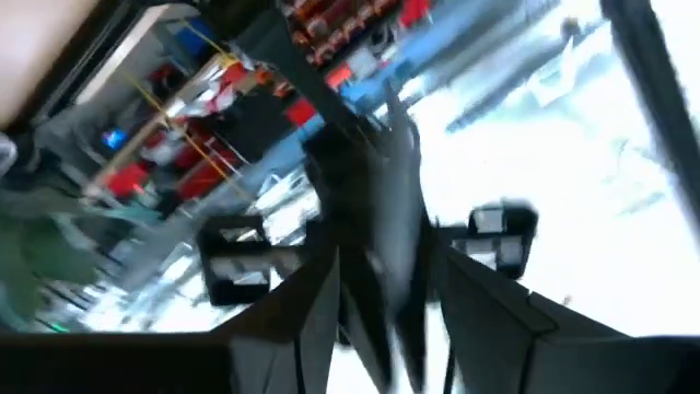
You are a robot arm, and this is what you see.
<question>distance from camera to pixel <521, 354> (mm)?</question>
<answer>62 mm</answer>
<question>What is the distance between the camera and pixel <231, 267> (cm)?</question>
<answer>19.4 cm</answer>
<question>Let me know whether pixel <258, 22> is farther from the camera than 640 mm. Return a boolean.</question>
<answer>false</answer>
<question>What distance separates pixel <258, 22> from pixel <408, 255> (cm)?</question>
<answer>37.6 cm</answer>
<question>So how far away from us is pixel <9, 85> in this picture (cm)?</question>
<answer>41.4 cm</answer>
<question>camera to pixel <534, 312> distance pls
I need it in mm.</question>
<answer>65 mm</answer>
